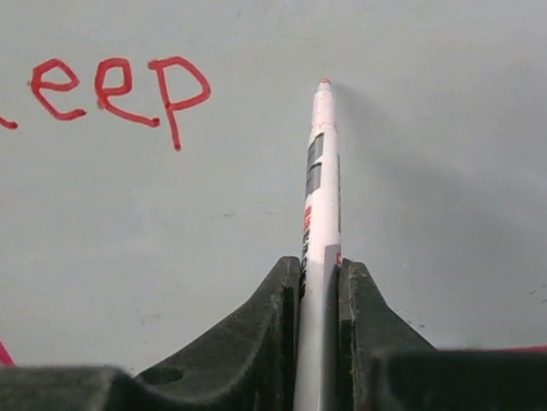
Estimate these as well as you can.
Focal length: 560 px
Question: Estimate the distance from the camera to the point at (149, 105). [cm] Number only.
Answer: 22.4

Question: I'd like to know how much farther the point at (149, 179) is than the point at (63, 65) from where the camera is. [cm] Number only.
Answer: 3.5

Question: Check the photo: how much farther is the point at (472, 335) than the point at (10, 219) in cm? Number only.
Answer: 7.1

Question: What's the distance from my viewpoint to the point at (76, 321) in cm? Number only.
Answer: 30.7

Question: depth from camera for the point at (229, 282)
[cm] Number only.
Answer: 29.2

